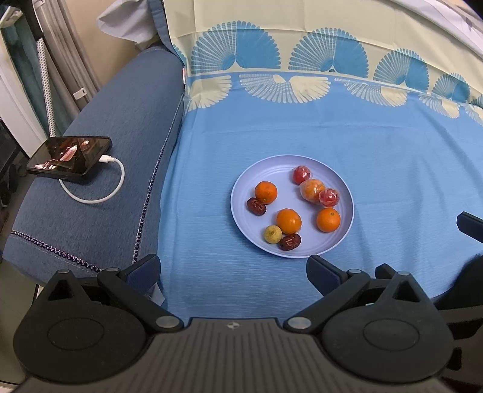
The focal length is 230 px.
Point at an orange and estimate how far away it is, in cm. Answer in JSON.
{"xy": [289, 221], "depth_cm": 31.2}
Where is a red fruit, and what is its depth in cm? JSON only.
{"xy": [329, 195], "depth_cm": 31.9}
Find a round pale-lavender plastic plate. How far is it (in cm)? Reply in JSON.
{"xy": [275, 169], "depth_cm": 39.7}
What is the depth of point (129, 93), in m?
0.38
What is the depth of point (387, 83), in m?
0.56
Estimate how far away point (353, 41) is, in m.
0.49
